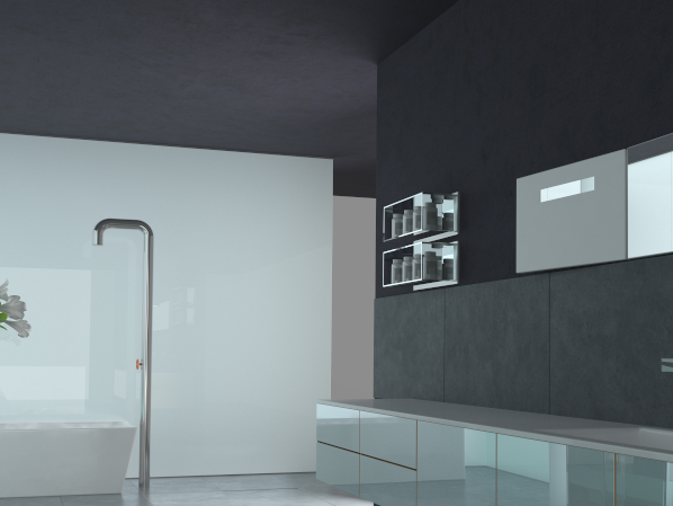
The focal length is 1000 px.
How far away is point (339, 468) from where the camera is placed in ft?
21.2

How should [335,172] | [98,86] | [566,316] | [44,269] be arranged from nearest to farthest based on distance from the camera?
[566,316] → [98,86] → [44,269] → [335,172]

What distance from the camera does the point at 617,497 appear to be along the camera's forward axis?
11.3 ft

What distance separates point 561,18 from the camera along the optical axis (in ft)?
18.0

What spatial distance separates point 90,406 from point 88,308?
1084 millimetres

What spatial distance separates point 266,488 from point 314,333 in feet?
7.35

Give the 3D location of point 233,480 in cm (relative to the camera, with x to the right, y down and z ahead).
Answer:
(-114, 252, 1099)

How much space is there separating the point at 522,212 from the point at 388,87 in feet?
9.22

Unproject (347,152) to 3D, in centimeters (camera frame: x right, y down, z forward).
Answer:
(13, -118, 1189)

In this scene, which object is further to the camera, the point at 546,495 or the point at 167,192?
the point at 167,192

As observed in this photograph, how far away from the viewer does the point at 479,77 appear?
6432 mm

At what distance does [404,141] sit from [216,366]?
483 cm

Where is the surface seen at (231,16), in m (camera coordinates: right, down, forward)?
(-0.74, -1.67, 7.22)

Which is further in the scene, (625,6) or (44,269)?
(44,269)

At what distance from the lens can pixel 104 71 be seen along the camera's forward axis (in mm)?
8680

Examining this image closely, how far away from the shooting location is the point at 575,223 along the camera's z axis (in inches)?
200

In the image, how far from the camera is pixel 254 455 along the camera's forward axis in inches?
456

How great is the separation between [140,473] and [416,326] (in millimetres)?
4551

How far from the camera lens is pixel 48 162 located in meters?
11.2

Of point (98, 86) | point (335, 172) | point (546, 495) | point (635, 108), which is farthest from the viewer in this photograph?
point (335, 172)

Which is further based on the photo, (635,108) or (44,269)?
(44,269)

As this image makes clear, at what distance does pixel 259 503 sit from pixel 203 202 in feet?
12.6

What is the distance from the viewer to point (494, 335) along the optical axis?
6.02 meters
